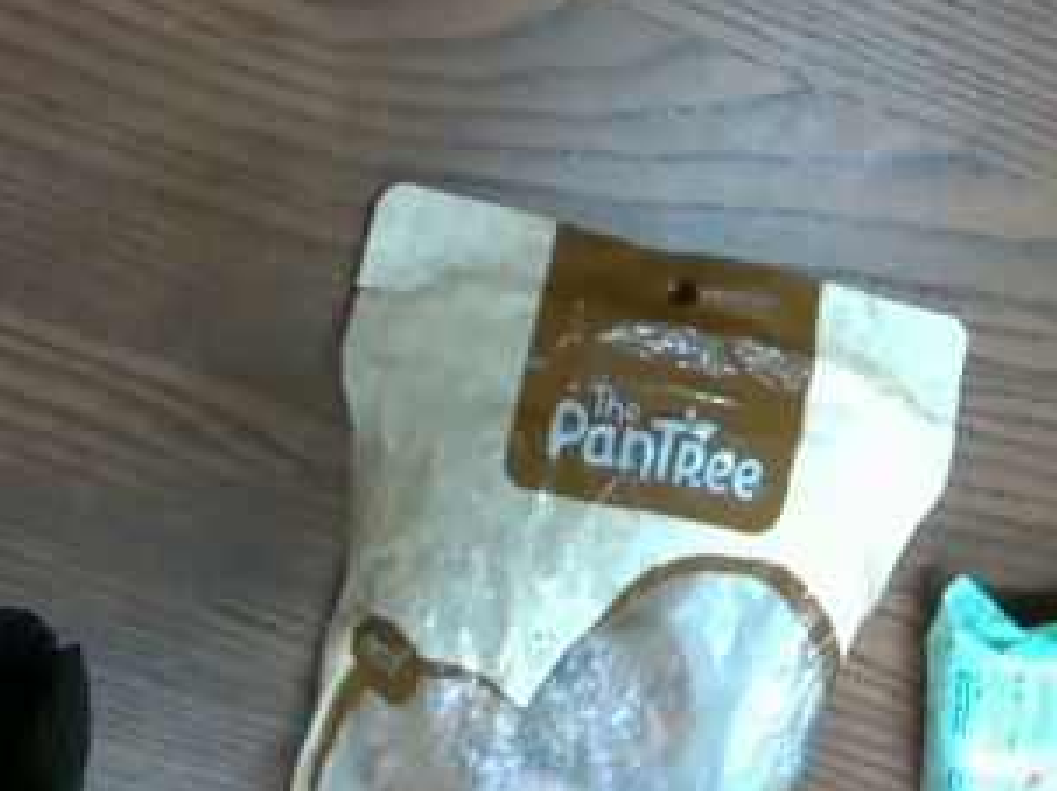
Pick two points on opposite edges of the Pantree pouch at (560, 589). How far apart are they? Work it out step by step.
Actual span ≈ 12.6 cm
Endpoints: (352, 550), (843, 644)
Span in the image = sqrt((843 - 352)^2 + (644 - 550)^2) = 500 px
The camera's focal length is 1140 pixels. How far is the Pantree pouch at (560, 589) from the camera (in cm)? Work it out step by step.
Distance = focal length * actual span / span in the image = 1140 * 12.6 / 500 = 28.7 cm
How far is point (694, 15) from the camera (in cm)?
29.4
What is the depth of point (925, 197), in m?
0.31
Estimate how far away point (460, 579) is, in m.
0.26
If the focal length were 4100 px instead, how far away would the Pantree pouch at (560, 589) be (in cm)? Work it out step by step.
Distance = focal length * actual span / span in the image = 4100 * 12.6 / 500 = 103.3 cm
